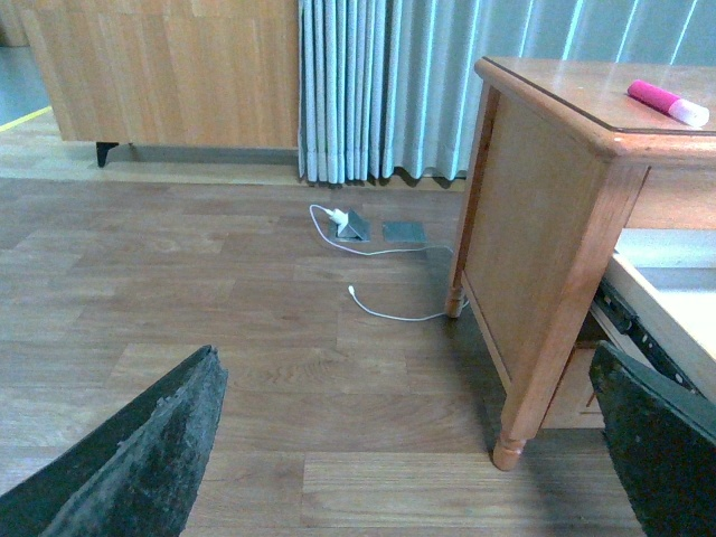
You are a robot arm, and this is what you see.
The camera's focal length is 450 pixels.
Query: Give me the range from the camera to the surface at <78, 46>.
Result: Close to 139.0 centimetres.
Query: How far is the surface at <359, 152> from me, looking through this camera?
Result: Approximately 153.6 centimetres.
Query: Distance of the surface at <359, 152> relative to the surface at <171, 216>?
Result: Best guess: 64.8 centimetres.
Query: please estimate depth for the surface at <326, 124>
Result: 144.1 centimetres or so.
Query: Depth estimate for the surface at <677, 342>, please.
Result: That's 36.5 centimetres.
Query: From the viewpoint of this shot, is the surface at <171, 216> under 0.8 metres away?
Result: no
